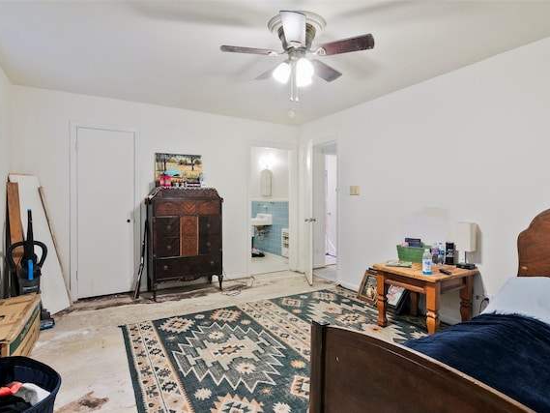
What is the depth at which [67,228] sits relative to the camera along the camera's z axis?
12.6ft

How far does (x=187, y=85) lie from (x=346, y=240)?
9.24ft

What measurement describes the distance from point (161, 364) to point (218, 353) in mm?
423

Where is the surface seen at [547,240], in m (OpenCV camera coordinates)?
(2.05, 0.25, 2.25)

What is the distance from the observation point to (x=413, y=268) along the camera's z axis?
2889mm

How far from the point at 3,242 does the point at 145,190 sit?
153 centimetres

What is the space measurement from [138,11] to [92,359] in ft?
8.33

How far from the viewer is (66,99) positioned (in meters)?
3.80

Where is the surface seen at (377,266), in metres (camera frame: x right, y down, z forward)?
(1.01, 0.59, 3.01)

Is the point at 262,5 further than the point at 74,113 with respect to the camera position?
No

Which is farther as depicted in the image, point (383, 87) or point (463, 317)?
point (383, 87)

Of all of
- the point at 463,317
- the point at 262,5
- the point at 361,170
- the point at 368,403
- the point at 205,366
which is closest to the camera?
the point at 368,403

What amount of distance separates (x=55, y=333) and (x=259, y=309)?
1.92m

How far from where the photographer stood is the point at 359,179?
411 centimetres

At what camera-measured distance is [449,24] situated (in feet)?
7.06

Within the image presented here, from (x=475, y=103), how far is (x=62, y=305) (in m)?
4.72

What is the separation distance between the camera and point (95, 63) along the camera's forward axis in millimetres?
2920

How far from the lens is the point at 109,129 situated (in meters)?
4.03

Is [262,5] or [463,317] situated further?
[463,317]

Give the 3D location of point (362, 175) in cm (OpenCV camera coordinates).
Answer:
(116, -41, 405)

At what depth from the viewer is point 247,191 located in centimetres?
493

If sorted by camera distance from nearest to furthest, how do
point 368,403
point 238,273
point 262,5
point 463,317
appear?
point 368,403 → point 262,5 → point 463,317 → point 238,273

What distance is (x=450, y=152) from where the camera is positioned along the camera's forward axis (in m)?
3.01
